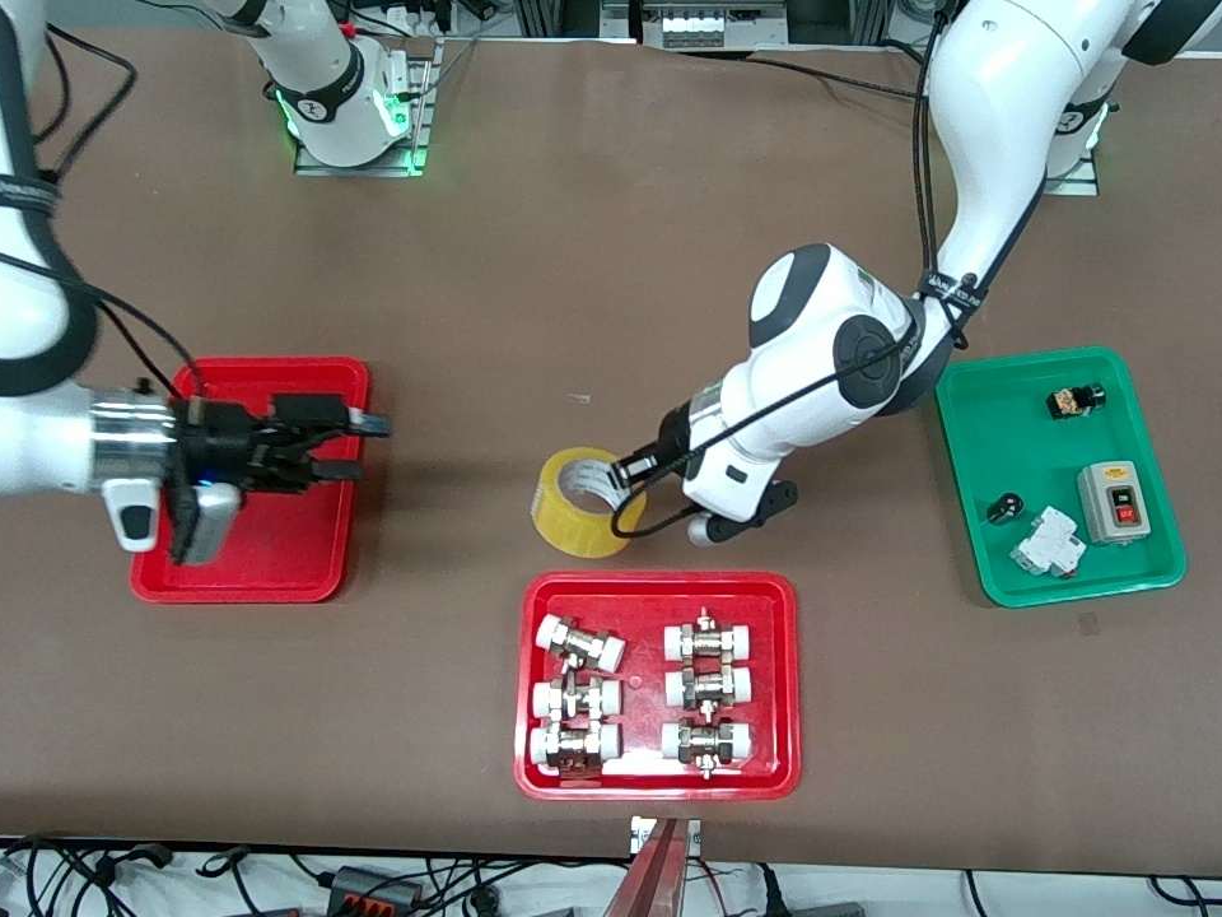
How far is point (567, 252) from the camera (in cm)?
122.7
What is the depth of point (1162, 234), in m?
1.224
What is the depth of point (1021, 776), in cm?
98.6
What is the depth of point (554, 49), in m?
1.343
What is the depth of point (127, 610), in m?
1.050
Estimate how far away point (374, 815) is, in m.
0.976
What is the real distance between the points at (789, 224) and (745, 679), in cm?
66.3
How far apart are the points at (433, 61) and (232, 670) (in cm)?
96.3
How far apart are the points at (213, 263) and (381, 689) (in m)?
0.686
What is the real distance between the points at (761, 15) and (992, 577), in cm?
181.0
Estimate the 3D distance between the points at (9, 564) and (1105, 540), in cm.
140.9
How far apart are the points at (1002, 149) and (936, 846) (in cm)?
76.3
